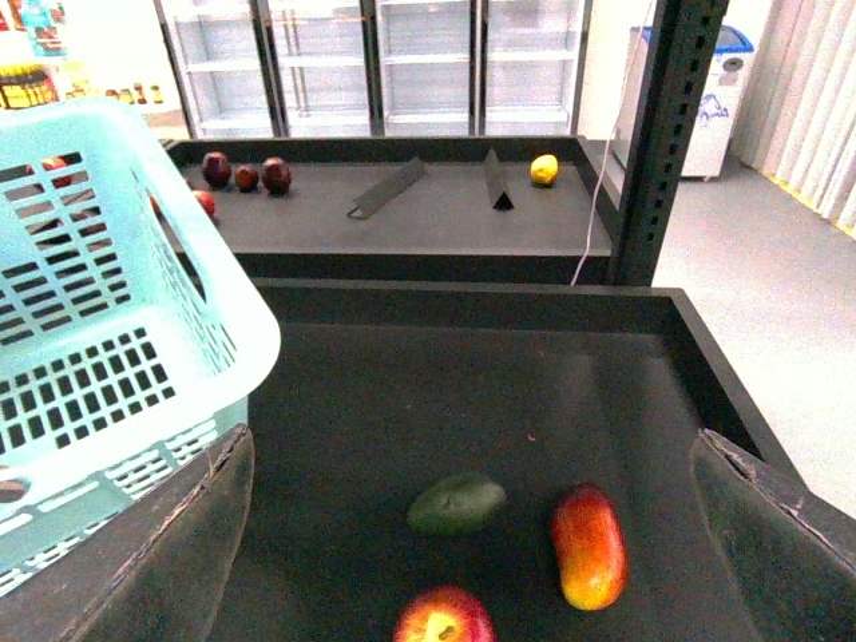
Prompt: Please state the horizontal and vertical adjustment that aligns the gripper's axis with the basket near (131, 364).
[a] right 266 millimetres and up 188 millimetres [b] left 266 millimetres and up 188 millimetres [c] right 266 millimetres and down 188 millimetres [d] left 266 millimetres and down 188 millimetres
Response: [d]

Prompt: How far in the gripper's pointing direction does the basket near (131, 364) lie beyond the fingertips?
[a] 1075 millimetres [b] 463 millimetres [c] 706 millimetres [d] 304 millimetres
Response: [d]

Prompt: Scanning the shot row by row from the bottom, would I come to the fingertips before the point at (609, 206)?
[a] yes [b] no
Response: [a]

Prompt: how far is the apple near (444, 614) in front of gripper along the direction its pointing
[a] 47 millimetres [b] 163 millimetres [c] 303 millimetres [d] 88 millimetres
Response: [b]

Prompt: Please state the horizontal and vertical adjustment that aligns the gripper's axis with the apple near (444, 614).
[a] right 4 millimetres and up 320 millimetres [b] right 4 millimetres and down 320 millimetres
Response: [b]

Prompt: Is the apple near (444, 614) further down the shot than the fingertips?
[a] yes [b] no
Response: [a]

